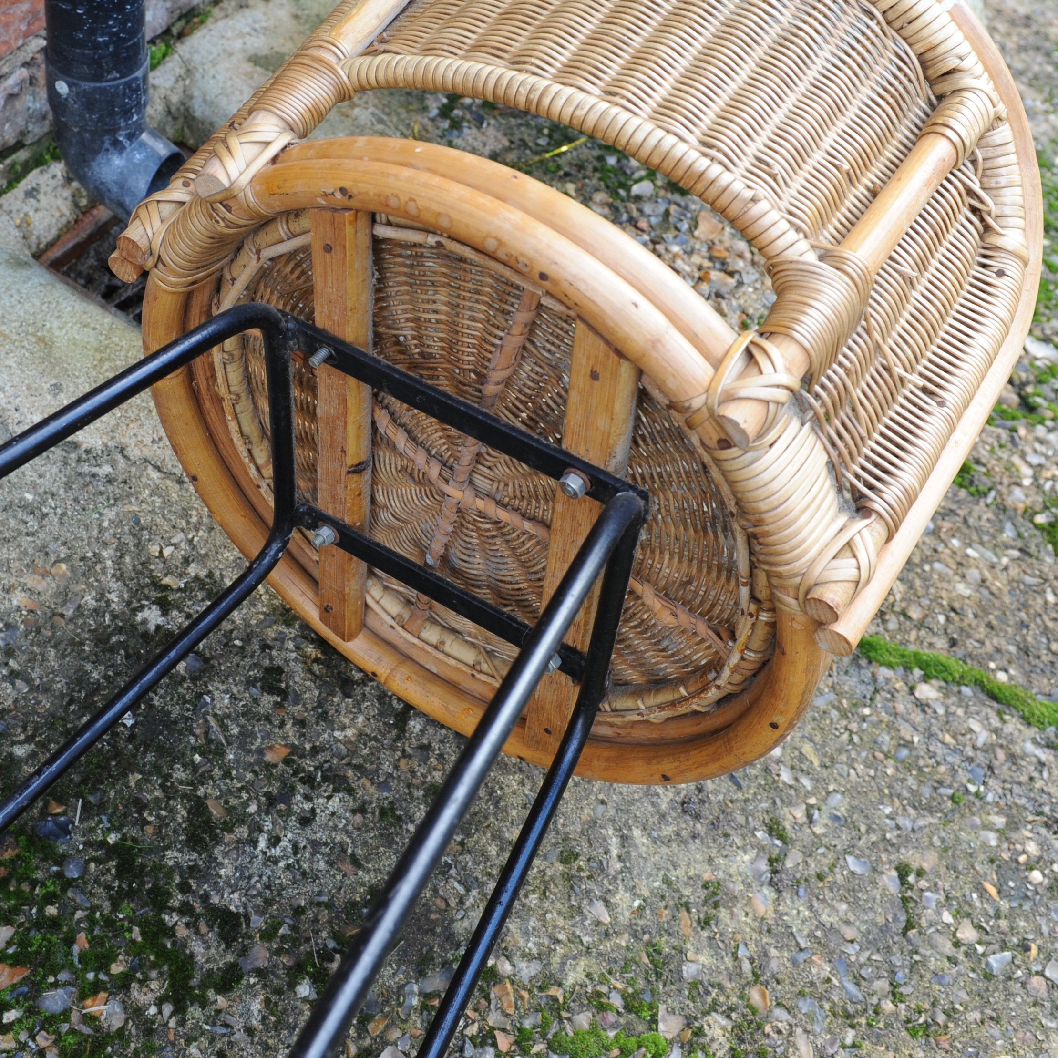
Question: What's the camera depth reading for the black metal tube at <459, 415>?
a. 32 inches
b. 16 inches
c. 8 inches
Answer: a. 32 inches

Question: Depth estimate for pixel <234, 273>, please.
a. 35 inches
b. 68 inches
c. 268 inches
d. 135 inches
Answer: a. 35 inches

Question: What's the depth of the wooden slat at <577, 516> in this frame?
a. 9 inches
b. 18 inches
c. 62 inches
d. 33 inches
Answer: d. 33 inches

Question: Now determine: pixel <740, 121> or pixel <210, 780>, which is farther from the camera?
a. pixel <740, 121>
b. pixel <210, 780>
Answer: b. pixel <210, 780>

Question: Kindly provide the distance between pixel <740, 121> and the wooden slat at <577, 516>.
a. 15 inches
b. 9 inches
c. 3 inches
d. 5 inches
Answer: b. 9 inches

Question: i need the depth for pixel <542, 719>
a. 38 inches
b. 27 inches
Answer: a. 38 inches

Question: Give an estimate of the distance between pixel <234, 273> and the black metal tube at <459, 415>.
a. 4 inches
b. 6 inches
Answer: b. 6 inches

